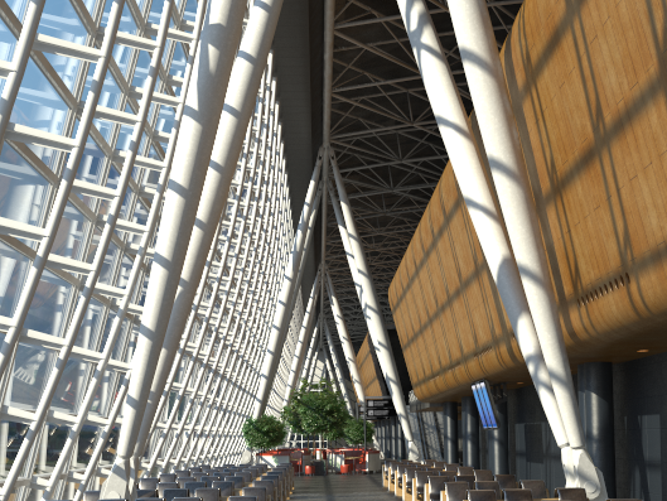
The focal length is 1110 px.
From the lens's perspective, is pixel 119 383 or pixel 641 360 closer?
pixel 641 360

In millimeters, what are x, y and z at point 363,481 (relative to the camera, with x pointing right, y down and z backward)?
(1136, 8692, -41299)

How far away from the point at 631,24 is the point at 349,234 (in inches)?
1483

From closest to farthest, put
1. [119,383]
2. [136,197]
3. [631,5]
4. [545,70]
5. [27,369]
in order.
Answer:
[631,5] < [545,70] < [27,369] < [136,197] < [119,383]

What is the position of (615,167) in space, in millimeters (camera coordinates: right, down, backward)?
(3465, -1011, -13728)

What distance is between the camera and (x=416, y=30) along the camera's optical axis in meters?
21.4

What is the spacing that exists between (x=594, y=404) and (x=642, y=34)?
10.6 metres

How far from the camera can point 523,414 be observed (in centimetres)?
3156

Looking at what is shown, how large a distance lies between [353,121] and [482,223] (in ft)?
108

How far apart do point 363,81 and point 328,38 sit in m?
12.3

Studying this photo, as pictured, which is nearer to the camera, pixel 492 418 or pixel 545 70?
pixel 545 70

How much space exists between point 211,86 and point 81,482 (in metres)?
8.15

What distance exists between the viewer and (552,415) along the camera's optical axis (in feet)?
61.7

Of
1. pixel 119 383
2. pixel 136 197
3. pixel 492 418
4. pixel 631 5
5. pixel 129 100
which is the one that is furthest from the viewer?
pixel 492 418

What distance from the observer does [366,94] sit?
167 ft

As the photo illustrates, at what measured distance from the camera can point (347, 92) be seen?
165ft

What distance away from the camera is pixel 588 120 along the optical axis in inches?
566

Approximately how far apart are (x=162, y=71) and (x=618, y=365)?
1041 cm

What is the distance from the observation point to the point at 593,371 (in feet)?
69.1

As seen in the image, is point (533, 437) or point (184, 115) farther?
point (533, 437)

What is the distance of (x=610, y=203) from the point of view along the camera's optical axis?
14257 millimetres

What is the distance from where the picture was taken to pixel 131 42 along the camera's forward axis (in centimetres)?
1649

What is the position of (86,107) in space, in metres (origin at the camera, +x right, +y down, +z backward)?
(-2.91, -1.66, -13.48)
